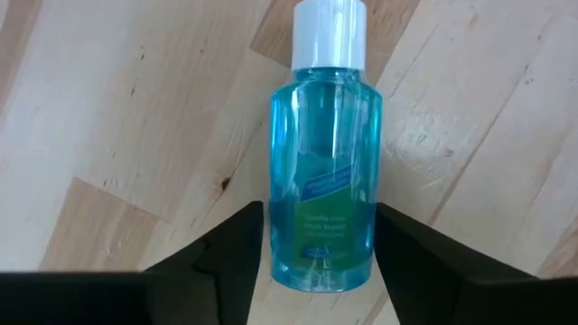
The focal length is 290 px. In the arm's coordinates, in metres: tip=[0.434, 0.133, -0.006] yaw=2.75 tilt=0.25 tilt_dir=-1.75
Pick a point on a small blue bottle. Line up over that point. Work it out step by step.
Small blue bottle: at (326, 184)
Spot straight below the gripper: (317, 213)
Offset right in the image: about 0.002 m
Offset up in the image: about 0.015 m
Image right, in the arm's axes = (cos(yaw), sin(yaw)) = (cos(2.75), sin(2.75)) = (-0.924, 0.382)
Image up, in the arm's axes = (-sin(yaw), cos(yaw)) = (-0.382, -0.924)
Move = offset right * image right + offset up * image up = 0.002 * (-0.924, 0.382) + 0.015 * (-0.382, -0.924) = (-0.008, -0.013) m
New position = tip + move = (0.434, 0.133) + (-0.008, -0.013) = (0.426, 0.120) m
Length of the move = sqrt((-0.008)^2 + (-0.013)^2) = 0.015 m
Lined up already (within 0.02 m)? 0.015 < 0.02, so yes
